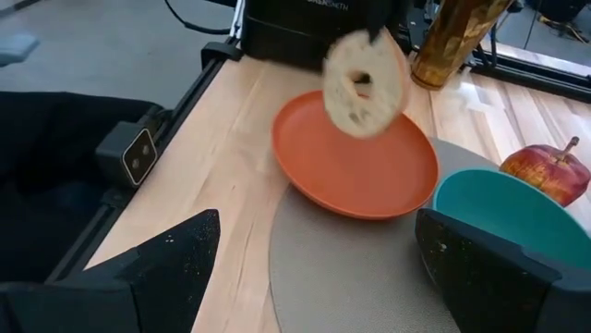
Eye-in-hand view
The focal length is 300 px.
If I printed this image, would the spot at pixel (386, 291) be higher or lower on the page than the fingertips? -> Lower
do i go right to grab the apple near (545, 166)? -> Yes
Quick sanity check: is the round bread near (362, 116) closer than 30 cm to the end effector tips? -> Yes
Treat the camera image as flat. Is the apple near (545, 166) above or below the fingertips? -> Above
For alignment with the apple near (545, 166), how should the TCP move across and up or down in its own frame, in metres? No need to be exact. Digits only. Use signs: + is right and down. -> 0.25, 0.05
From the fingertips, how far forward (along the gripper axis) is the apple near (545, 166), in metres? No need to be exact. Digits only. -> 0.19
